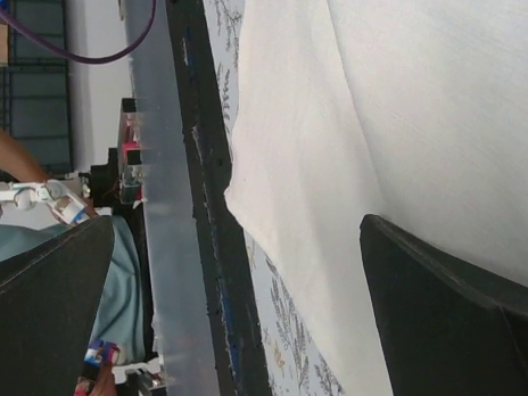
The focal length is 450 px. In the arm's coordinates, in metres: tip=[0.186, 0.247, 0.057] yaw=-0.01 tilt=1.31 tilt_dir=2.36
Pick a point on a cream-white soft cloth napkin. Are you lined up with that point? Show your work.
Cream-white soft cloth napkin: pixel (303, 188)
Where the gripper would land if lowered vertically: (357, 215)
Error right in the picture ≈ -0.043 m
Error up in the picture ≈ 0.004 m
Picture right, in the arm's axes = (cos(yaw), sin(yaw)) = (cos(-0.01), sin(-0.01)) = (1.000, -0.010)
Picture up, in the arm's axes = (-sin(yaw), cos(yaw)) = (0.010, 1.000)
Move = error right · picture right + error up · picture up = -0.043 · (1.000, -0.010) + 0.004 · (0.010, 1.000) = (-0.043, 0.004) m
New position = tip + move = (0.186, 0.247) + (-0.043, 0.004) = (0.143, 0.251) m
Length of the move = √((-0.043)² + 0.004²) = 0.043 m
Lined up (within 0.02 m)? 0.043 ≥ 0.02, so no
